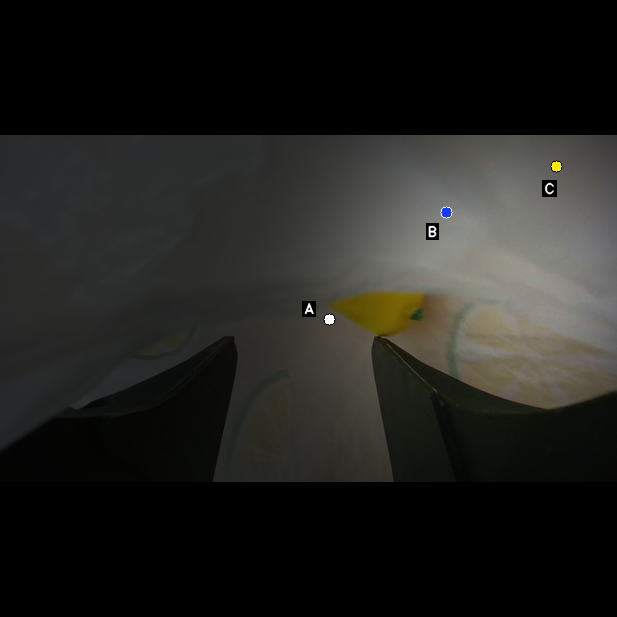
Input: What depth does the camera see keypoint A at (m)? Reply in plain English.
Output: The depth of keypoint A is 0.203 meters.
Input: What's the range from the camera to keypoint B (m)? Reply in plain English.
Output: Along the camera's viewing axis, keypoint B is 0.142 meters out.
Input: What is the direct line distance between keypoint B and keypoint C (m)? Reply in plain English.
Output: The segment joining keypoint B and keypoint C has a length of 0.042 meters.
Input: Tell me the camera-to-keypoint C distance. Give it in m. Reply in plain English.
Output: Keypoint C sits 0.107 meters from the camera.
